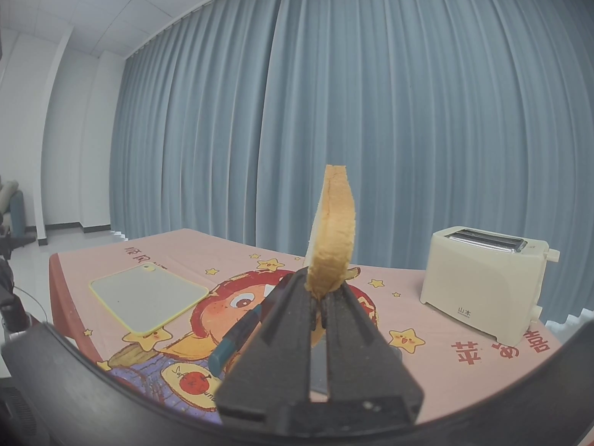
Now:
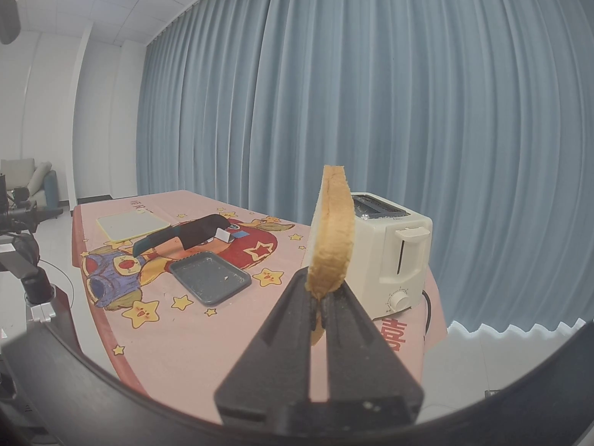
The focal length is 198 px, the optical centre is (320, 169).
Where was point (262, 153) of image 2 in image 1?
[271, 182]
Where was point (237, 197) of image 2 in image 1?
[240, 232]
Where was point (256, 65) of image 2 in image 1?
[262, 85]
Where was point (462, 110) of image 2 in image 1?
[477, 135]
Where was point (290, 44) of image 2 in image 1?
[302, 66]
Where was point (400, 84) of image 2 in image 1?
[421, 111]
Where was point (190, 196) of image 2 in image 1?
[202, 239]
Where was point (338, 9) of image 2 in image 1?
[354, 33]
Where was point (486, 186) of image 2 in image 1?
[501, 203]
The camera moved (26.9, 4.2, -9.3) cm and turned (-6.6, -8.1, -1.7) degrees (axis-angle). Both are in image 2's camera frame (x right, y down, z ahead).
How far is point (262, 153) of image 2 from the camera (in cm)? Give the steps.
In image 1: (271, 182)
Lens distortion: small
Corrected for the turn = (271, 182) rotated by (6.6, 8.1, 1.7) degrees = (300, 158)
Disparity in x = 300 − 262 = 38 px
Pixels from centre = 300 − 320 = -20 px
Depth = (focal length × move right − pixels from centre × move ahead) ÷ disparity = (198 × 26.9 − (-20) × (-9.3)) ÷ 38 = (5326.2 − 186) ÷ 38 = 5140.2 ÷ 38 = 135.3 cm
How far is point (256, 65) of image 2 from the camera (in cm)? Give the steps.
In image 1: (262, 85)
Lens distortion: too large to triangulate
Depth ≈ 131.3 cm
